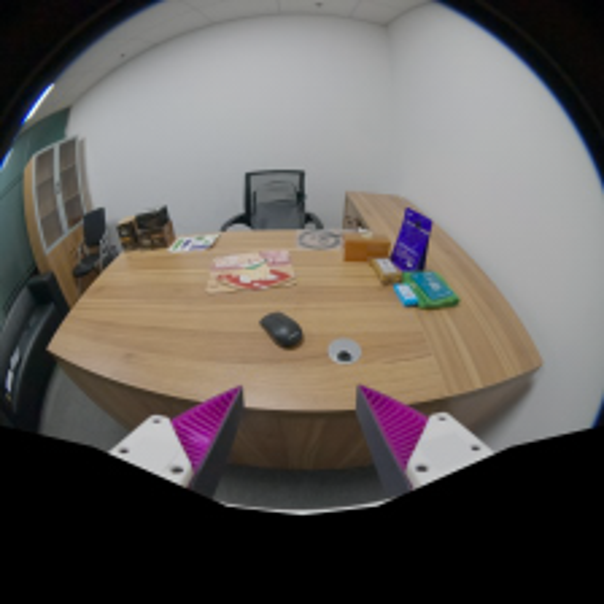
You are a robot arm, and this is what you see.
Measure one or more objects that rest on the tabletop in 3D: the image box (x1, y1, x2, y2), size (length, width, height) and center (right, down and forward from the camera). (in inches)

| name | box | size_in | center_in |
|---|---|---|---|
| black computer mouse | [259, 313, 302, 348] | [3.9, 2.2, 1.2] | [-1.8, 2.4, 19.7] |

